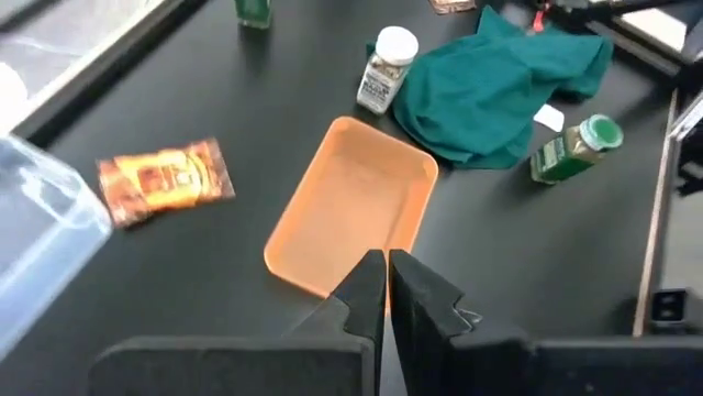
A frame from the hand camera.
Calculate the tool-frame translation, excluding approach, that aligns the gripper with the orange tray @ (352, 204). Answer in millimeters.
Go 14 millimeters to the left and 87 millimeters down.

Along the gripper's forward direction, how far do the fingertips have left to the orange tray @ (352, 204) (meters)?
Something like 0.287 meters.

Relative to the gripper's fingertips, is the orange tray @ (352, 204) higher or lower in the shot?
The orange tray @ (352, 204) is higher in the shot.

